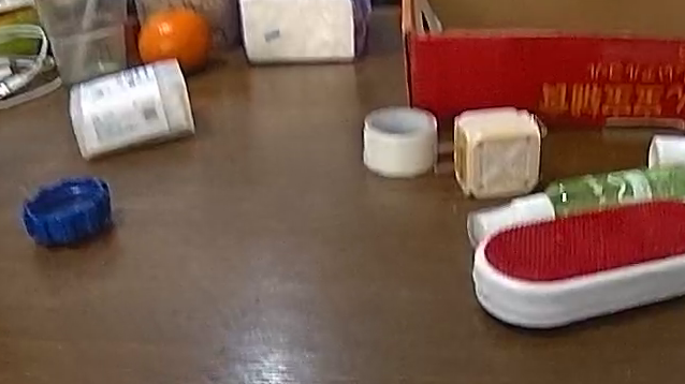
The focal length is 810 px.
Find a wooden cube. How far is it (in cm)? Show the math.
Location: (499, 151)
Opposite edges: (453, 154), (540, 154)
Size in the image = 540 - 453 = 87 px
Physical size ~ 4.9 cm
Distance = focal length * physical size / size in the image = 810 * 4.9 / 87 = 45.6 cm
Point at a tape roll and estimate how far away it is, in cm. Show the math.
Location: (397, 137)
Opposite edges: (362, 142), (437, 142)
Size in the image = 437 - 362 = 75 px
Physical size ~ 4.5 cm
Distance = focal length * physical size / size in the image = 810 * 4.5 / 75 = 48.6 cm
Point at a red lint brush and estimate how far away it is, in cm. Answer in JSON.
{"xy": [601, 262], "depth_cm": 34.6}
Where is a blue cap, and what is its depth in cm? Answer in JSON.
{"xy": [64, 209], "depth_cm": 43.3}
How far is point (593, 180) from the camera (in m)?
0.40
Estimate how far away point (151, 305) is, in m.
0.38
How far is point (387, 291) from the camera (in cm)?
38.1
